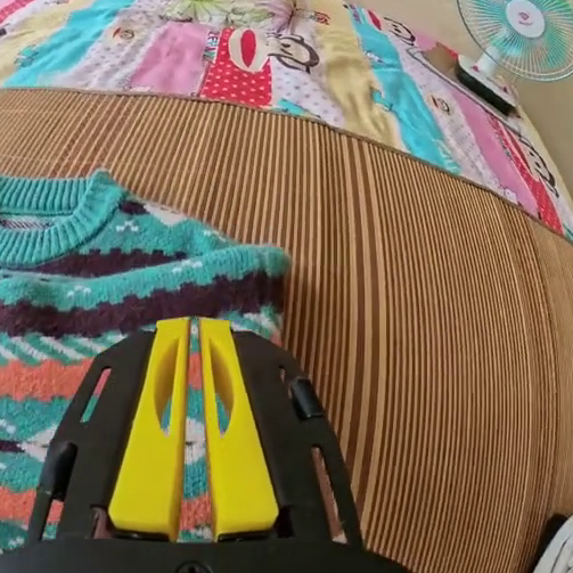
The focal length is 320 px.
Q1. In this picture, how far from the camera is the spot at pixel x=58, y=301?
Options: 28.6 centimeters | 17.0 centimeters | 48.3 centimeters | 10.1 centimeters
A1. 17.0 centimeters

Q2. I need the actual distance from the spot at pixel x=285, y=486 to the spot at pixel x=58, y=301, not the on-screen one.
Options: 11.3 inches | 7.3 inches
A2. 7.3 inches

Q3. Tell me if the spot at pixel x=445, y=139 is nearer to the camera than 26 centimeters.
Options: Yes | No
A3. No

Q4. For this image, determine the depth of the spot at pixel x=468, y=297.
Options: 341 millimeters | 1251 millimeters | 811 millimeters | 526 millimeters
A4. 341 millimeters

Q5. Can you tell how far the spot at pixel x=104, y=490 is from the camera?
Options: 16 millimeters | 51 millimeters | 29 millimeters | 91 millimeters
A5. 51 millimeters

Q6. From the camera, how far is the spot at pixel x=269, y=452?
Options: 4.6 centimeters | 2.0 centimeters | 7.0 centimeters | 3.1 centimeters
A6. 7.0 centimeters

